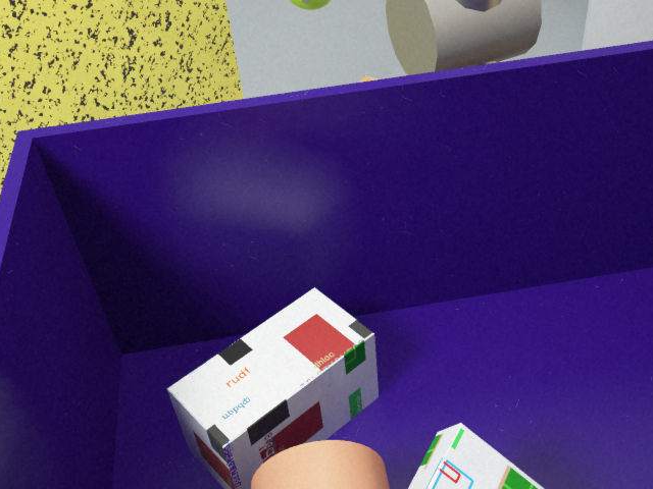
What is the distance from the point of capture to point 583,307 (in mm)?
644

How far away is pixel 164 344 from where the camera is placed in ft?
2.131

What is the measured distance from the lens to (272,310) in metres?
0.640

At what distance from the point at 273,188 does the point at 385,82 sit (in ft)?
0.360

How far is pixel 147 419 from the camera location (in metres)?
0.600

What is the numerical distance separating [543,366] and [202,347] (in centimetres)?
27.5

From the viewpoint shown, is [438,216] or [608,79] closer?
[608,79]

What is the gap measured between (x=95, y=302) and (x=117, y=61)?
39.9 cm

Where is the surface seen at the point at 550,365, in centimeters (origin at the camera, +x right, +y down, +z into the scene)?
(17.4, 9.4, 60.3)

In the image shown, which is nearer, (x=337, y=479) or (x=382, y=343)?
(x=337, y=479)

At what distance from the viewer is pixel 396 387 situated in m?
0.601

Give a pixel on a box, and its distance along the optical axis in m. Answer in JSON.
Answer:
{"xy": [277, 388], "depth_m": 0.517}

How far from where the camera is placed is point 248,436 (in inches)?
19.70

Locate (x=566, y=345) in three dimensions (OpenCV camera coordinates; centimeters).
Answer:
(19.1, 8.1, 61.6)

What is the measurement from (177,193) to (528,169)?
0.257 meters

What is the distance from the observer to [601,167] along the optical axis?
1.924 ft

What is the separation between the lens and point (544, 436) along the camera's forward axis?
557 millimetres
